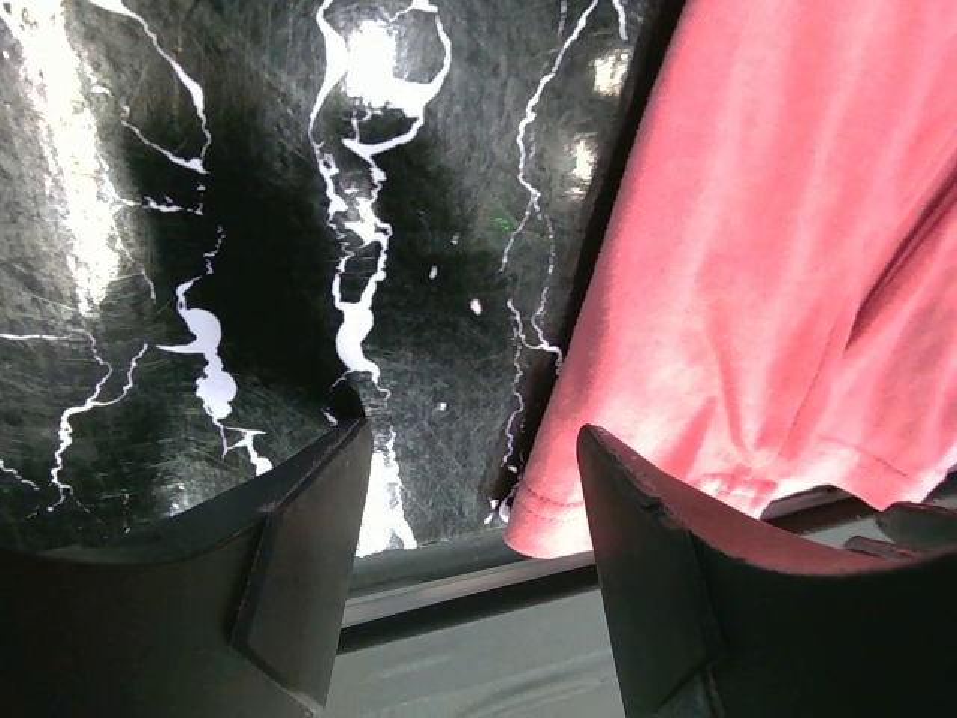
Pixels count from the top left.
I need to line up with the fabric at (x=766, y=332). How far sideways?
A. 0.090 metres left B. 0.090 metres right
B. 0.090 metres right
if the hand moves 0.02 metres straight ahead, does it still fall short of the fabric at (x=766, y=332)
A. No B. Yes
B. Yes
